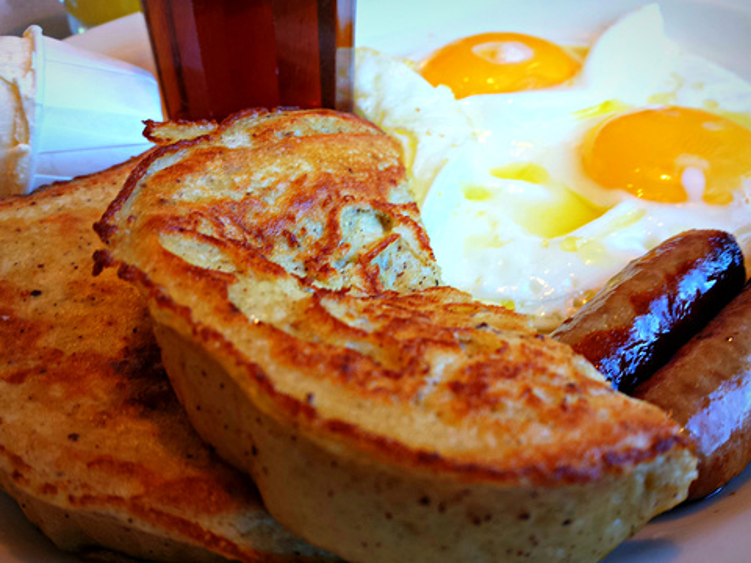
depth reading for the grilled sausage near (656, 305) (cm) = 19.3
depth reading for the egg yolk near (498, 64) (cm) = 29.0
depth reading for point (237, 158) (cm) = 19.3
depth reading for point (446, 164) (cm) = 23.5
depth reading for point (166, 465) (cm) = 16.4
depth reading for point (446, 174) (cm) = 23.4
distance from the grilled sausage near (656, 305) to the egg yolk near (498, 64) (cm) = 12.2
